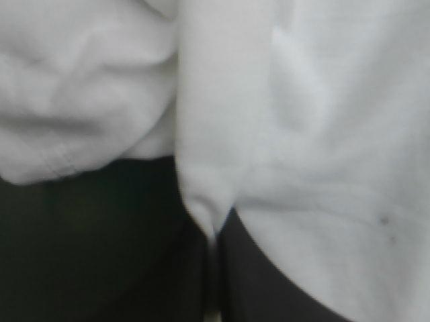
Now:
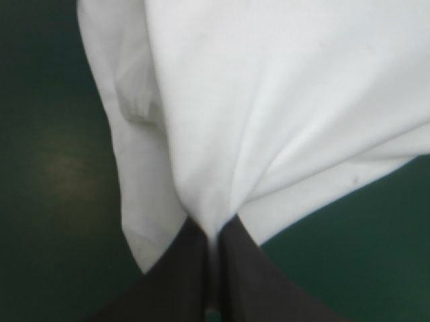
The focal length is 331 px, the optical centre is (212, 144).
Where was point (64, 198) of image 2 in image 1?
out of view
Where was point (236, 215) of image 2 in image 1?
on the gripper
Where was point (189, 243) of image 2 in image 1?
on the gripper
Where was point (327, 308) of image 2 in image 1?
on the gripper
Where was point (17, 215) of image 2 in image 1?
out of view
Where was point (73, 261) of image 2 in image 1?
out of view
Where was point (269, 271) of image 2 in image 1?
on the gripper
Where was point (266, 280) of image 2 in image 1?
on the gripper
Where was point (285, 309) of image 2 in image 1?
on the gripper
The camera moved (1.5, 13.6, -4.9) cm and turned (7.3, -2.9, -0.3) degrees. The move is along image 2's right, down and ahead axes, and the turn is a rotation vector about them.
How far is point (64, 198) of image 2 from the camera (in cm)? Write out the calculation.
Match in image 1: out of view, so can't triangulate
Depth ≈ 19.1 cm
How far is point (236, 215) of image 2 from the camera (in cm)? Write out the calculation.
Match in image 1: it moves with the camera, so can't triangulate
Depth ≈ 10.8 cm
